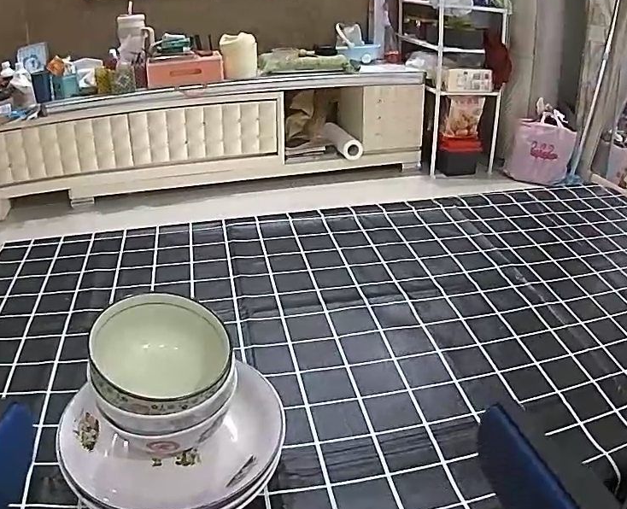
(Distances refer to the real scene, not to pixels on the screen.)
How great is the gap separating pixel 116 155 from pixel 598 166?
6.918ft

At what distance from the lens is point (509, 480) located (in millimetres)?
99

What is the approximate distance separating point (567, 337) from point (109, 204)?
1.705 m

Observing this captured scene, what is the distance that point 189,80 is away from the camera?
1734mm

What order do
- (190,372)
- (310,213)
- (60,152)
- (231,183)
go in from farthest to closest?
1. (231,183)
2. (60,152)
3. (310,213)
4. (190,372)

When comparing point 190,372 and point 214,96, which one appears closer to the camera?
point 190,372

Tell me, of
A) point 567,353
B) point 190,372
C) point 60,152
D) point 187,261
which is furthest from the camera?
point 60,152

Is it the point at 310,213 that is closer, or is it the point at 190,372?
the point at 190,372

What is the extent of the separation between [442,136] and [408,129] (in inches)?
5.60

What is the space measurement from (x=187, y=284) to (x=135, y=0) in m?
1.672

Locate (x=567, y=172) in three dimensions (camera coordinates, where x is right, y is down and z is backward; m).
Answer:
(1.143, -0.354, -2.126)

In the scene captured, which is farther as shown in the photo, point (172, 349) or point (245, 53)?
point (245, 53)

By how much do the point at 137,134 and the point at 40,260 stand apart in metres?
1.195

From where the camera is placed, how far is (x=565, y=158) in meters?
2.073

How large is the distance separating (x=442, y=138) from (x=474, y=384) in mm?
1739

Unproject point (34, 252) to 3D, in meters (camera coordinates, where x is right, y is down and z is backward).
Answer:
(-0.416, -0.002, -0.705)

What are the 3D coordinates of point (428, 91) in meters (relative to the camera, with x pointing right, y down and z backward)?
(0.477, -0.654, -2.025)

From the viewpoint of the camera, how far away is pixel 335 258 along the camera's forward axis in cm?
71.0

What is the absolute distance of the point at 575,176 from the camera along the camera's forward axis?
2154 mm

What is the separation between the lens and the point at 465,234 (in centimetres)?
77.7

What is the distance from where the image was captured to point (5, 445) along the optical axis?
9.3 cm

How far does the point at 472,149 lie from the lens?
2112 mm

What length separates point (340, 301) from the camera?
0.625 m
